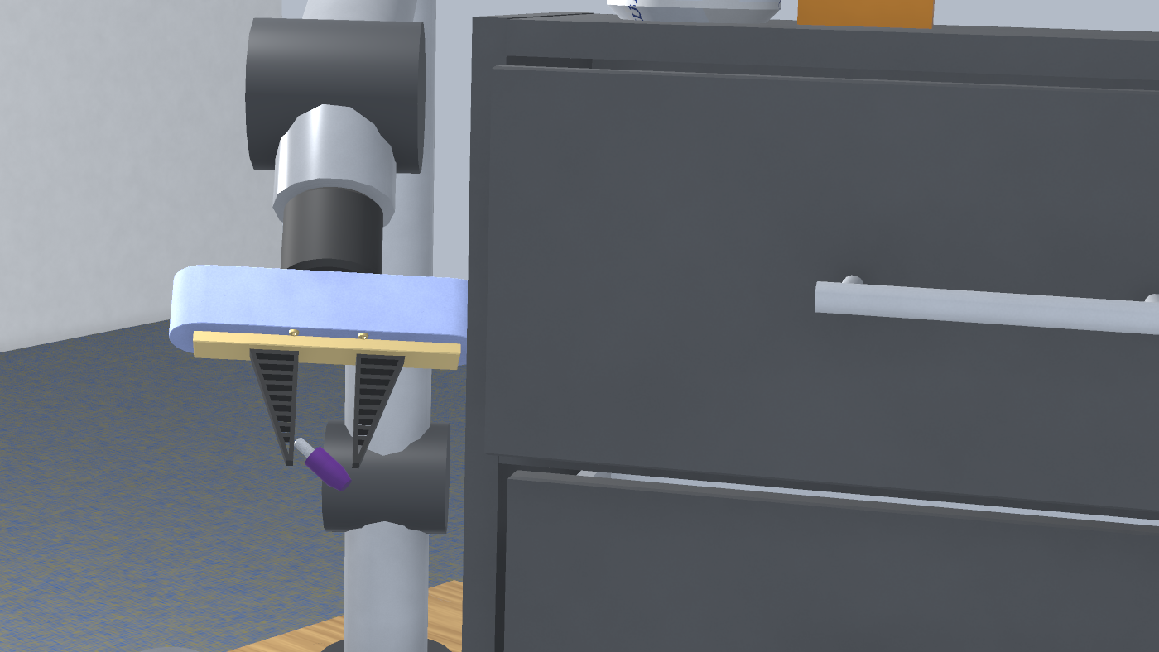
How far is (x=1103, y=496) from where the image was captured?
69.9 cm

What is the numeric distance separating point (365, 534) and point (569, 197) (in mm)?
708

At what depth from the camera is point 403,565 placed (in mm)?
1393

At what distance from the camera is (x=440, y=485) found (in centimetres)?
137.1

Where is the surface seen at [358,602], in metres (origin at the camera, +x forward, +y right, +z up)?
(1.401, -0.161, -0.202)

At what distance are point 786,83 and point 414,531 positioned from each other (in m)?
0.760

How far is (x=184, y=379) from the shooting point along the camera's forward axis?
538.9 centimetres

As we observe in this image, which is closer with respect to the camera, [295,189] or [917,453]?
[917,453]

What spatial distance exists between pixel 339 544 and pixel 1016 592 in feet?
10.593

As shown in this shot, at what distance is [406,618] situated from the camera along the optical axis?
1402 mm

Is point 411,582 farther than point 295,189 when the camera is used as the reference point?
Yes

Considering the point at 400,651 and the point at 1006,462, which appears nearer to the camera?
the point at 1006,462

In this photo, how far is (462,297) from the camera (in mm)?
961

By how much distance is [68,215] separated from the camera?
19.208 ft

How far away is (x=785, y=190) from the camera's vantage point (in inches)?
27.82

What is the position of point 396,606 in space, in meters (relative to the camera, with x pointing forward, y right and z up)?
(1.397, -0.133, -0.204)

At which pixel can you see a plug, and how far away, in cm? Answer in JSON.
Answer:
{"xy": [324, 465], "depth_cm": 92.3}

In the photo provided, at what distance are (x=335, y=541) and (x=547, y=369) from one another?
127.26 inches
